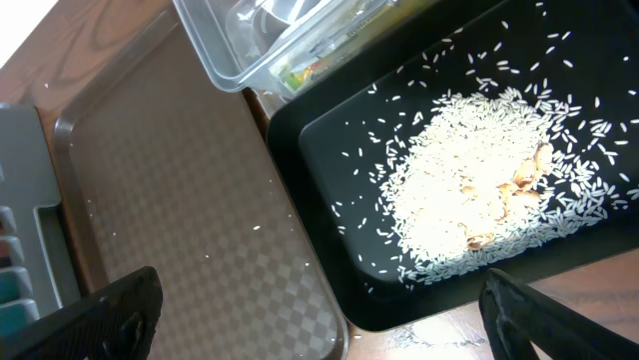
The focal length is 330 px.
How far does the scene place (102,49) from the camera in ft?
1.37

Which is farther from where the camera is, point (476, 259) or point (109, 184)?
point (109, 184)

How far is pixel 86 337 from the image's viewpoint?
69 millimetres

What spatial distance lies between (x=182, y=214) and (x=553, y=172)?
1.117 feet

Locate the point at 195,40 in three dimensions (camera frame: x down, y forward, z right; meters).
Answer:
(-0.094, 0.220, -0.083)

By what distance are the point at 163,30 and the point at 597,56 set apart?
396 millimetres

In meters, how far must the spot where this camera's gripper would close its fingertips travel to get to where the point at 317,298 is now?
0.21

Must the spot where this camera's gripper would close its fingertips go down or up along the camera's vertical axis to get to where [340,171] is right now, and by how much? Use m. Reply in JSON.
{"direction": "up", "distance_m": 0.041}

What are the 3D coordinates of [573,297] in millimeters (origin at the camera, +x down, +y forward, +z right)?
(81, 218, 174)

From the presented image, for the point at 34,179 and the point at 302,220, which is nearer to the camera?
the point at 302,220

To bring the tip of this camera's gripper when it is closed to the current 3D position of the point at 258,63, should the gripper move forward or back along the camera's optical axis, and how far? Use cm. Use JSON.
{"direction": "forward", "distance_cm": 9.9}

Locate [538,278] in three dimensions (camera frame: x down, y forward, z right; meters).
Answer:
(0.061, 0.198, 0.137)

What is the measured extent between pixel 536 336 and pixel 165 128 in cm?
38.0

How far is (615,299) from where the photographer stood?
0.685 ft

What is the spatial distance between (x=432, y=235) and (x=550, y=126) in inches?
4.35

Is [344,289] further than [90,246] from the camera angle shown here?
No

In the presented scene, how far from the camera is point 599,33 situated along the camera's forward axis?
0.687ft

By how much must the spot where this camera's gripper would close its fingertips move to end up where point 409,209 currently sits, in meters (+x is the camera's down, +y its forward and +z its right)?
(-0.010, 0.163, 0.074)

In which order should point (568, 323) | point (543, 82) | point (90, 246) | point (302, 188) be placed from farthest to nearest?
point (90, 246) > point (302, 188) > point (543, 82) > point (568, 323)

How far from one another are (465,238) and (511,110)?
9.8 centimetres

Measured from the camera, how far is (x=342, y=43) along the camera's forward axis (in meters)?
0.24

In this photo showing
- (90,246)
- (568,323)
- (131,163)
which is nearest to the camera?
(568,323)

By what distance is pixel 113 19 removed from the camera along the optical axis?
408 mm

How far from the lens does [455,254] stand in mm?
243

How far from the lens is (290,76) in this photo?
0.25 metres

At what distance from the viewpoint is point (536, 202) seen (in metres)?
0.22

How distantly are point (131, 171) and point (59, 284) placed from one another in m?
0.17
